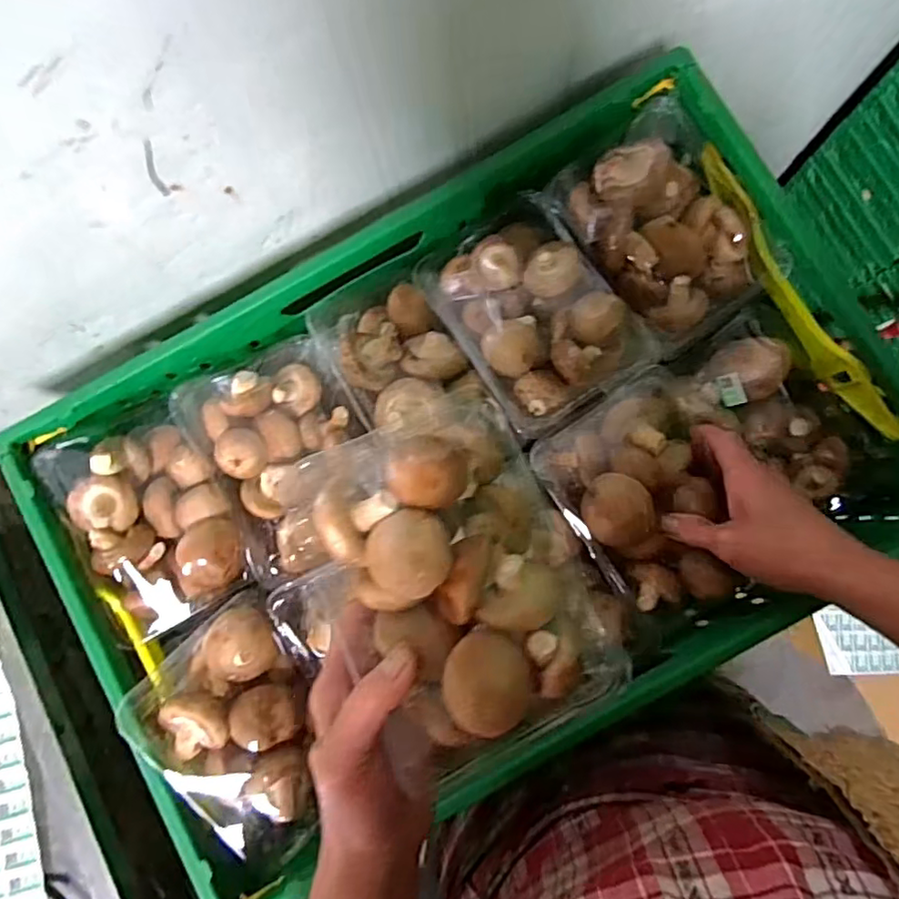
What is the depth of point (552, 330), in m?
0.434
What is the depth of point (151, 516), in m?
0.433
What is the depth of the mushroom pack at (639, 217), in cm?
45.4
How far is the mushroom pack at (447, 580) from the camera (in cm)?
29.3
